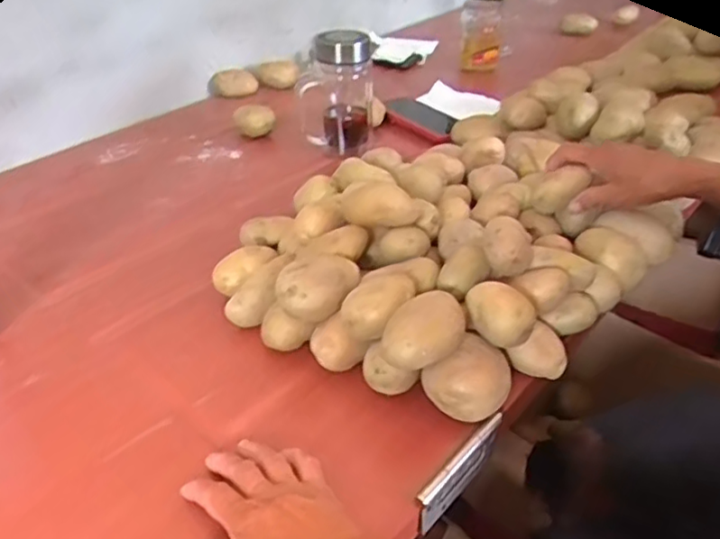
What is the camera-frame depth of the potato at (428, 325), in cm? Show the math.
Edges: (383, 330), (465, 330)
Real size across the view ≈ 6.3 cm
Apparent size = 465 − 383 = 82 px
Focal length ≈ 630 px
Depth = focal length × real size ÷ apparent size = 630 × 6.3 ÷ 82 = 48.4 cm
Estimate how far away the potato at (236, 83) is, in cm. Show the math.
Edges: (208, 83), (258, 83)
Real size across the view ≈ 8.9 cm
Apparent size = 258 − 208 = 50 px
Depth = focal length × real size ÷ apparent size = 630 × 8.9 ÷ 50 = 112.1 cm
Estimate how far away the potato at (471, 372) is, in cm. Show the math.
Edges: (437, 409), (503, 354)
Real size across the view ≈ 6.8 cm
Apparent size = √((503 − 437)² + (409 − 354)²) = 86 px
Depth = focal length × real size ÷ apparent size = 630 × 6.8 ÷ 86 = 49.8 cm
